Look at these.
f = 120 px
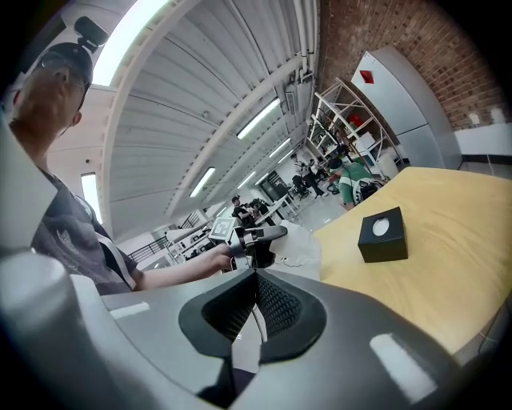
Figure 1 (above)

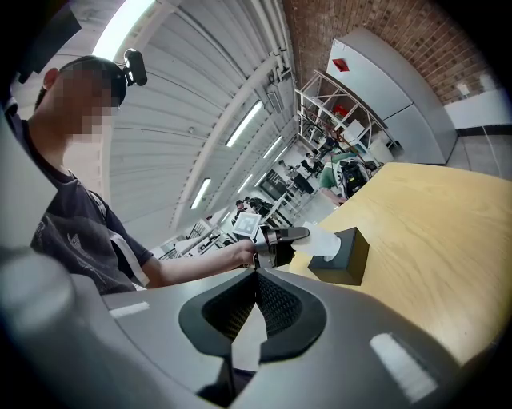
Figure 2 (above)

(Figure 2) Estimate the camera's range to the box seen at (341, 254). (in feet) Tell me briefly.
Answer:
Approximately 0.7 ft.
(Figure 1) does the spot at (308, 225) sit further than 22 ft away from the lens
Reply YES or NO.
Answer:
NO.
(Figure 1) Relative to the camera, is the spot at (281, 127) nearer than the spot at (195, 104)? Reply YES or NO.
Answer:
NO.
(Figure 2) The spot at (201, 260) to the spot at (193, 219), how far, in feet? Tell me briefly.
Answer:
About 15.2 ft.
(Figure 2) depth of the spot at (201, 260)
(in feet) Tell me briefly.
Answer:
Close to 0.9 ft.
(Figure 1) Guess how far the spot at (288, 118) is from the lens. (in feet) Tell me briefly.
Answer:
11.4 ft or so.
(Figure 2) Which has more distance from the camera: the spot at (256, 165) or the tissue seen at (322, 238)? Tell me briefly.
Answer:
The spot at (256, 165) lies farther out.
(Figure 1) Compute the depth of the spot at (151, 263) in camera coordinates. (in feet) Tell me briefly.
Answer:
Estimated at 17.5 ft.
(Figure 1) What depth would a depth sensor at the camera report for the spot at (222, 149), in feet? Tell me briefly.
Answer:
The depth is 9.7 ft.
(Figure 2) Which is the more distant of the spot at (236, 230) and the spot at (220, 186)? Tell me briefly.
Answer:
The spot at (220, 186), it's more distant.
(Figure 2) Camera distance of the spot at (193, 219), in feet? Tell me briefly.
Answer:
Somewhere near 14.2 ft.
